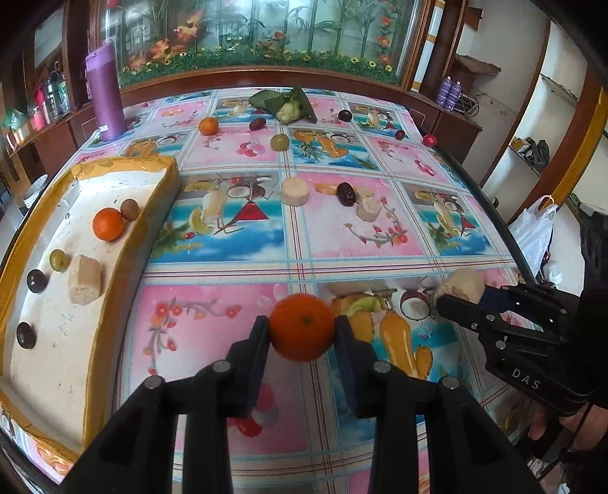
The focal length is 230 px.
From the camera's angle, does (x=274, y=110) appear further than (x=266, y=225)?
Yes

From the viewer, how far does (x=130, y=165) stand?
8.03 inches

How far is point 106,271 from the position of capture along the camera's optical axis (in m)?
0.159

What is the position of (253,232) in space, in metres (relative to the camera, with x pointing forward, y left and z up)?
(0.208, 0.043, 0.027)

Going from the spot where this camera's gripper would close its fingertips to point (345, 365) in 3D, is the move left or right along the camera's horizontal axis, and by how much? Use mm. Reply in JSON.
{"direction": "right", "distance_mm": 18}

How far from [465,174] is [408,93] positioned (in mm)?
1083

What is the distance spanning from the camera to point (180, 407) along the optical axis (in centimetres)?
6.0

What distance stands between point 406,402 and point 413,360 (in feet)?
0.390

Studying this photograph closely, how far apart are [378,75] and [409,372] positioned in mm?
1459

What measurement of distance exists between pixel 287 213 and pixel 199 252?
92 millimetres

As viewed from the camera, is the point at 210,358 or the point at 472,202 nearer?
the point at 210,358

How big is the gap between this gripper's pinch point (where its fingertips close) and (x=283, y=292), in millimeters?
50

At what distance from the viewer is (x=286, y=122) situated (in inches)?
13.91

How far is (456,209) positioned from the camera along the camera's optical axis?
0.282m

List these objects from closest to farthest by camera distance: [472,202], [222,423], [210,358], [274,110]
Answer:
[222,423] → [210,358] → [472,202] → [274,110]

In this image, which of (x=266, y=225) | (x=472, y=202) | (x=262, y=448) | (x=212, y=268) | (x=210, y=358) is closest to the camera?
(x=262, y=448)

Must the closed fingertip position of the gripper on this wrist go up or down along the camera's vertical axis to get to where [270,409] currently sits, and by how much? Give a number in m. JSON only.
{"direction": "down", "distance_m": 0.059}

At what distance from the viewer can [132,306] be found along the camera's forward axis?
14.9cm

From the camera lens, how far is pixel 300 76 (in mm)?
919

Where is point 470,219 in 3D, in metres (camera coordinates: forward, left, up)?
(0.277, -0.253, 0.064)

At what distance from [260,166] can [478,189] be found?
38.7 cm

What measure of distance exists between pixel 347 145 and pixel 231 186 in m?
0.210

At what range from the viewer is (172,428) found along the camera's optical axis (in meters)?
0.054

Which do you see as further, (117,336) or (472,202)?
(472,202)

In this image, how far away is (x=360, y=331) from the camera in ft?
0.544

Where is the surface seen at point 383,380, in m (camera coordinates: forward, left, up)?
(0.067, -0.027, -0.039)

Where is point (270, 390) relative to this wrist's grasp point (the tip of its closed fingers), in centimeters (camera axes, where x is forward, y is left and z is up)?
(0.3, 1.9, -4.8)
